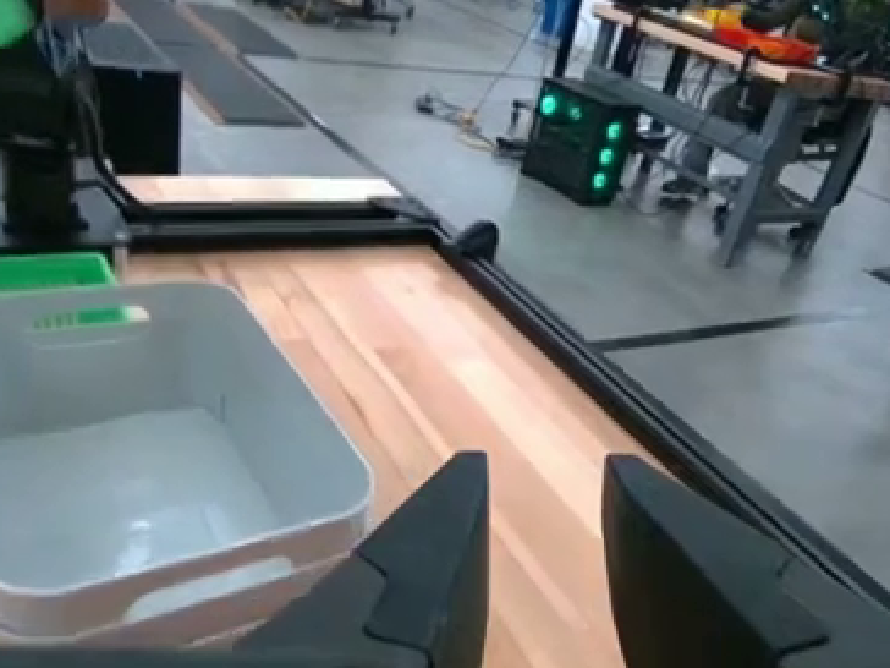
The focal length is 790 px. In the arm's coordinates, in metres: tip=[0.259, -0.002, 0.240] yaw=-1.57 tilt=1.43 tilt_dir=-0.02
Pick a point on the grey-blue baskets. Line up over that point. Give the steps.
Grey-blue baskets: pixel (138, 456)
Spot straight below the gripper: below the image
Offset right in the image: about -0.175 m
Offset up in the image: about 0.298 m
Image right, in the arm's axes = (cos(yaw), sin(yaw)) = (cos(-1.57), sin(-1.57)) = (0.001, -1.000)
Image up, in the arm's axes = (-sin(yaw), cos(yaw)) = (1.000, 0.001)
Move = offset right * image right + offset up * image up = -0.175 * (0.001, -1.000) + 0.298 * (1.000, 0.001) = (0.298, 0.175) m
Target = tip + move = (0.259, -0.002) + (0.298, 0.175) = (0.557, 0.173) m
Length of the move = sqrt(0.298^2 + 0.175^2) = 0.346 m
Lined up already (within 0.02 m)? 0.346 >= 0.02, so no
